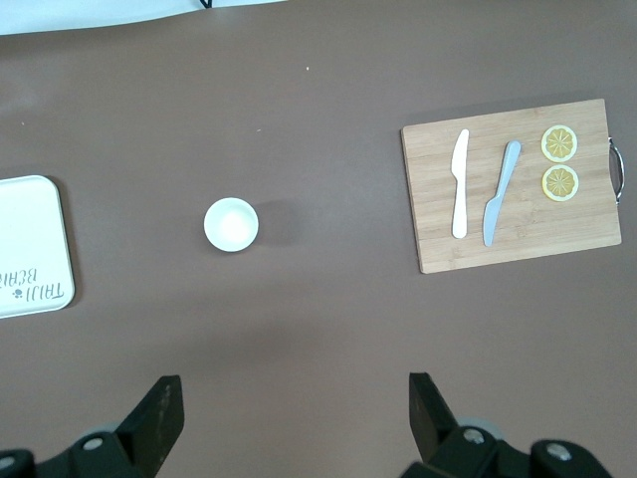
> From where this photo was taken, how far away is the cream tray at [30, 240] in inches? A rough figure will do.
25
> What is the distance between the camera and the wooden cutting board at [577, 229] in inches? A rough figure will do.
25
> Okay, the point at [159, 431] versus the point at [110, 443]: which one's closer to the camera?
point at [110, 443]
> Distance of the point at [238, 354] from the lens in inches? A rough figure will do.
25
> Where along the depth axis is the point at [473, 314], counting from the camera in inches? A rough figure will do.
25
> If you measured straight from the point at [110, 443] to the cream tray at [30, 240] with a ruler, what would you get in inches? A rough figure will do.
26
> The point at [291, 311] closer than 50 inches to the lens?
Yes.
